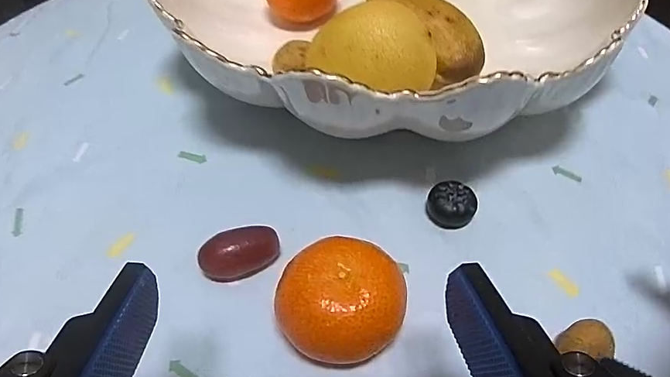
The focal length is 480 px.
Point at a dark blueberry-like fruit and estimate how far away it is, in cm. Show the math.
Pixel: (450, 203)
Endpoints: (451, 180), (451, 229)
Size in the image = 229 - 180 = 49 px
Real size: about 2.1 cm
Distance = focal length * real size / size in the image = 480 * 2.1 / 49 = 20.6 cm
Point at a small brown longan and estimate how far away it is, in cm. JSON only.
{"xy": [585, 338], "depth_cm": 13.4}
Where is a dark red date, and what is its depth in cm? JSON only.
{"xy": [239, 252], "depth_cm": 18.3}
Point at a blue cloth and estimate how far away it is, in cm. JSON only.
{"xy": [35, 160], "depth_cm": 23.9}
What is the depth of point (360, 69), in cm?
19.5
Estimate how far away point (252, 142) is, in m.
0.24
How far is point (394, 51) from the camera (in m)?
0.19
